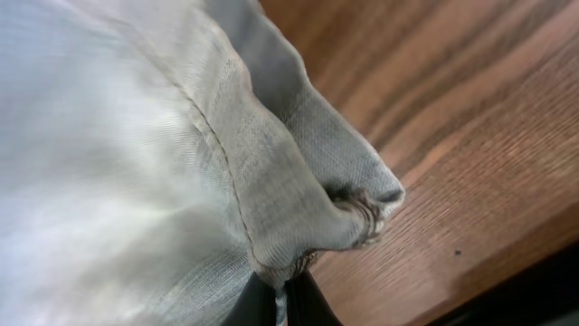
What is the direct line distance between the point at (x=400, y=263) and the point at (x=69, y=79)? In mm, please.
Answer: About 173 millimetres.
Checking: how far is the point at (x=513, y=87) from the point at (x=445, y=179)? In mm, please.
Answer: About 43 millimetres.
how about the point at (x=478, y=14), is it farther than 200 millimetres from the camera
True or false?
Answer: False.
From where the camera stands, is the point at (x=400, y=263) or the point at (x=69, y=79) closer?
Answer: The point at (x=69, y=79).
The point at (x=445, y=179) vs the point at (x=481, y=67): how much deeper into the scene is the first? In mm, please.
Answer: About 24 millimetres.
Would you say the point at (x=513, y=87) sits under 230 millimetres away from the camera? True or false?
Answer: True.
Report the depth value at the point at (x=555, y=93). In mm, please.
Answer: About 103 millimetres.
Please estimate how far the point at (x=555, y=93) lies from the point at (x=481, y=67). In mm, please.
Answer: About 28 millimetres.
